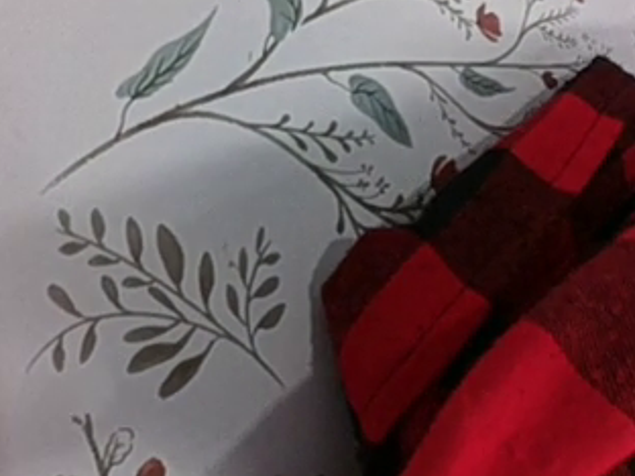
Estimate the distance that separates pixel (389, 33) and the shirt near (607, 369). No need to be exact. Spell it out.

ten centimetres

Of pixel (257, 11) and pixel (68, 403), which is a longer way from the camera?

pixel (257, 11)

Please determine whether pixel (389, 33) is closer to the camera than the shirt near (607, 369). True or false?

false

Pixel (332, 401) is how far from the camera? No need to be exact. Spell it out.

fifteen centimetres

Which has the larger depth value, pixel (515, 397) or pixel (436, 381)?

pixel (436, 381)

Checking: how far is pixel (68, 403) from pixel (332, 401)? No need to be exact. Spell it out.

six centimetres

